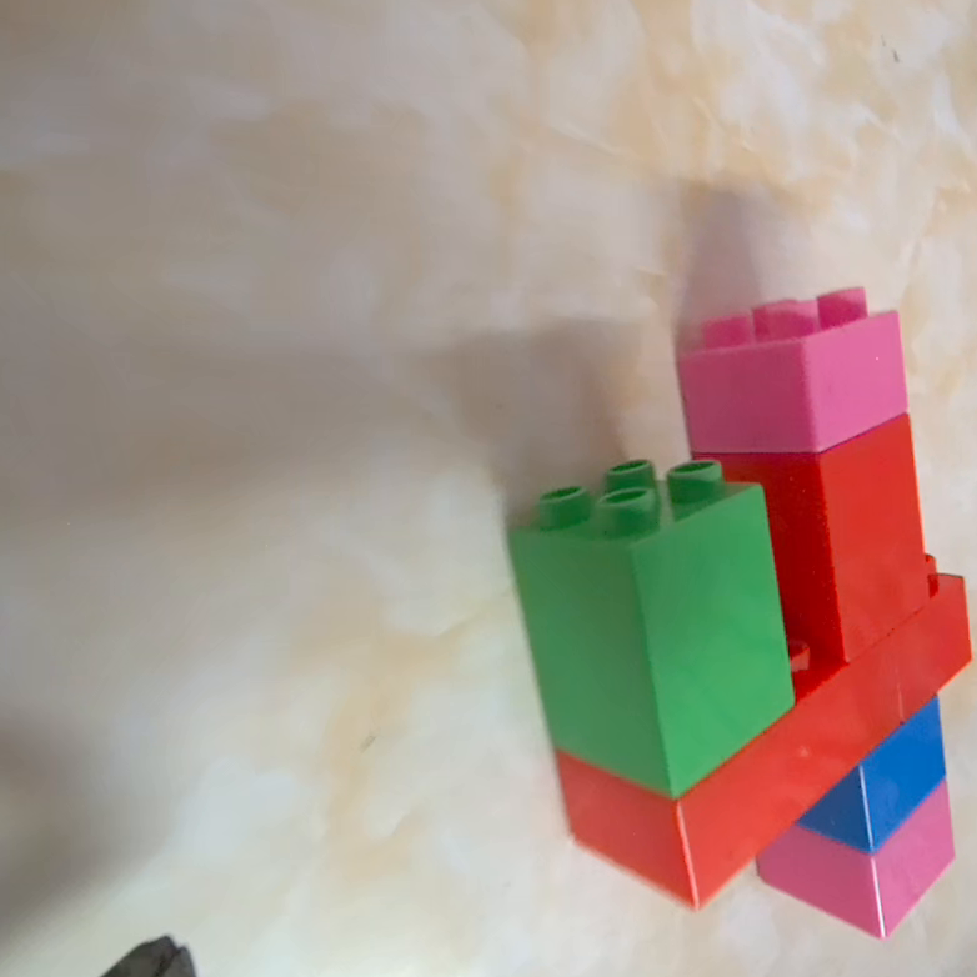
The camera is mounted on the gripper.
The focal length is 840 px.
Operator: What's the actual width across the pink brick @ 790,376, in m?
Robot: Best guess: 0.030 metres.
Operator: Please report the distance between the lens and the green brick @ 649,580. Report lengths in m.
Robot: 0.132 metres, roughly.
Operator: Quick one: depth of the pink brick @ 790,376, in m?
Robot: Depth: 0.160 metres.
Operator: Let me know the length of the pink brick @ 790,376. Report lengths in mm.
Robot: Looks like 45 millimetres.
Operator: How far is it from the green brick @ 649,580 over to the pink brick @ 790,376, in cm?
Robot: Estimated: 5.3 centimetres.
